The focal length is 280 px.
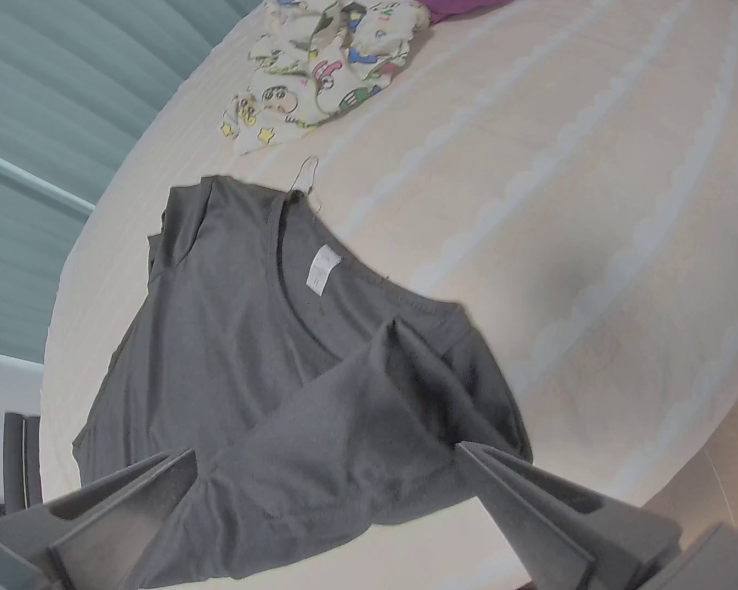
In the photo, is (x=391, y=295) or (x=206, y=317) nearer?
(x=391, y=295)

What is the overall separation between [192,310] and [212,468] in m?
0.15

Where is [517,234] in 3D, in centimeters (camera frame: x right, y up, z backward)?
(8.8, 3.6, -16.1)

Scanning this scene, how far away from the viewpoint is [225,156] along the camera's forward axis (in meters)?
0.34

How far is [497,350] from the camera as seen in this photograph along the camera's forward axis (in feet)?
0.48

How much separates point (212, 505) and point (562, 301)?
277 millimetres

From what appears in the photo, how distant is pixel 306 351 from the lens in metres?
0.19

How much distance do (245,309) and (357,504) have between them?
170 millimetres

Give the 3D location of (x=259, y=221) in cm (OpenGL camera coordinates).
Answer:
(-9.7, 6.8, -24.0)

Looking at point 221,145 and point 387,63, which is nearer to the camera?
point 387,63

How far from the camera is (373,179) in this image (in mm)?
218

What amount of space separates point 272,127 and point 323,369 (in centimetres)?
27.3

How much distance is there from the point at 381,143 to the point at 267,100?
0.14 metres

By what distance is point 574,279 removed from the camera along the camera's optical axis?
0.14m

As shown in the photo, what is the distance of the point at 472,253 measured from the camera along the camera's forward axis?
169 mm

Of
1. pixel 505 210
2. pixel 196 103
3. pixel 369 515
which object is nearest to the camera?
pixel 369 515

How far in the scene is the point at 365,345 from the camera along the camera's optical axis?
0.549 ft

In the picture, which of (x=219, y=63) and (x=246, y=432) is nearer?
(x=246, y=432)

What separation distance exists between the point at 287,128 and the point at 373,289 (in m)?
0.22

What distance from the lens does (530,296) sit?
0.15 meters

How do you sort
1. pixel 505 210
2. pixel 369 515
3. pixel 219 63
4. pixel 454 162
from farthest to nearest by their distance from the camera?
pixel 219 63 > pixel 454 162 > pixel 505 210 > pixel 369 515

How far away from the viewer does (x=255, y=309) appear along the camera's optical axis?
0.22 meters

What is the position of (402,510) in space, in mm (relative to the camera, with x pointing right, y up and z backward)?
(21, -107, -122)
